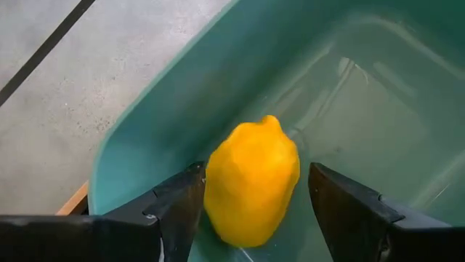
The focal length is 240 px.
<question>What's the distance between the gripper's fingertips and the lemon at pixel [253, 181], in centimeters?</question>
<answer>Measured at the fingertips, my distance to the lemon at pixel [253, 181] is 0.8 centimeters.</answer>
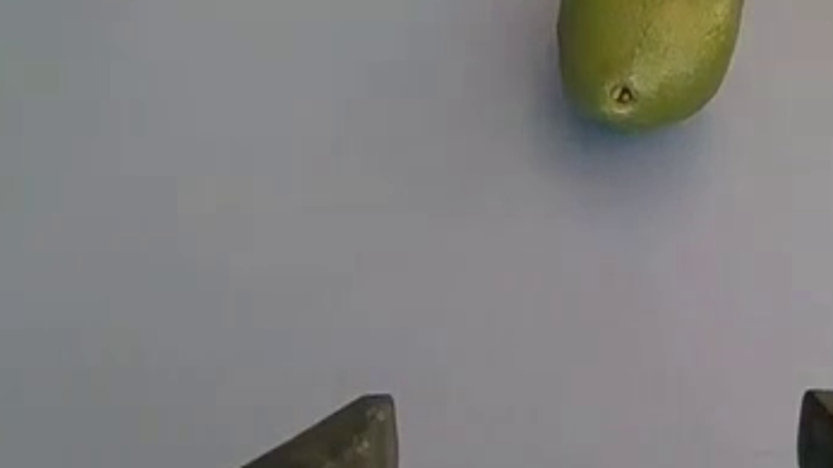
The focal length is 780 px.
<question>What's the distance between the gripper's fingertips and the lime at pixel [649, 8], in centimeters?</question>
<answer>Measured at the fingertips, my distance to the lime at pixel [649, 8] is 13.1 centimeters.</answer>
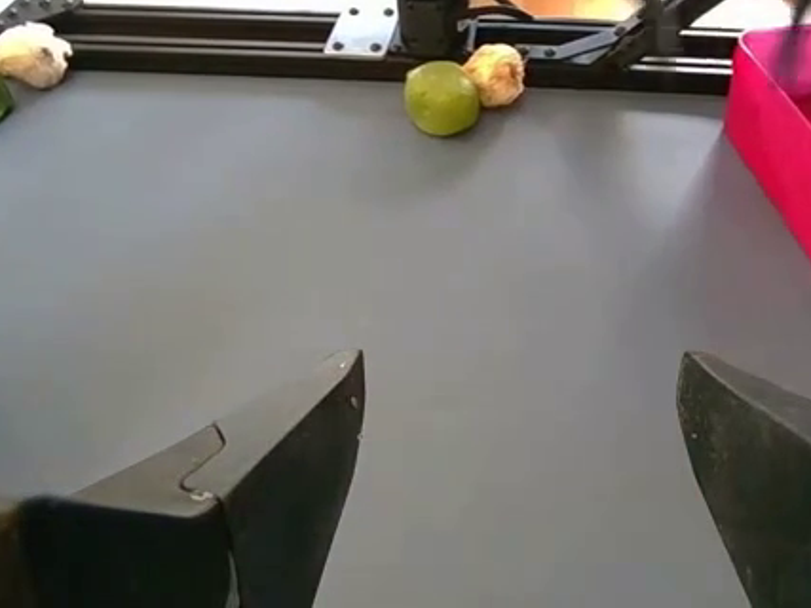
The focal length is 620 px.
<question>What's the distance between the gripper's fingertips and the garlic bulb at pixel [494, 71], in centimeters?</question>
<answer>Measured at the fingertips, my distance to the garlic bulb at pixel [494, 71] is 36.7 centimeters.</answer>
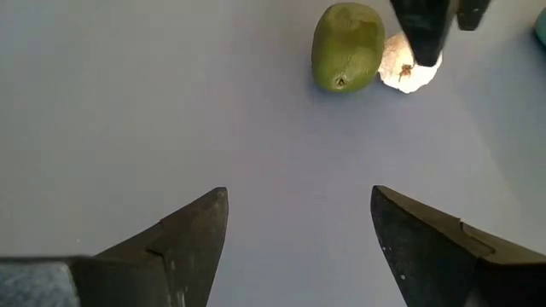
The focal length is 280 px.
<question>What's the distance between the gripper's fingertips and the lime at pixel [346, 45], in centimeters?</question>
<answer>Measured at the fingertips, my distance to the lime at pixel [346, 45] is 12.0 centimeters.</answer>
